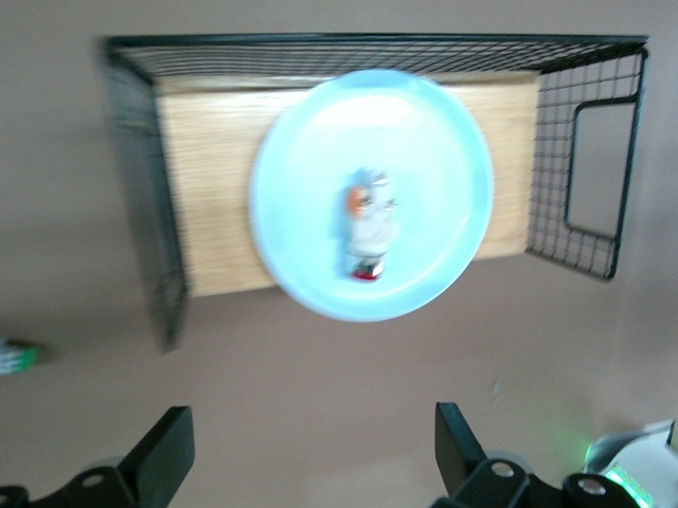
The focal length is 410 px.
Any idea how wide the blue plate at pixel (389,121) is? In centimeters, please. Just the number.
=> 18.7
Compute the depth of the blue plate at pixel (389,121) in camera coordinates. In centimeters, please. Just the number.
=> 30.2
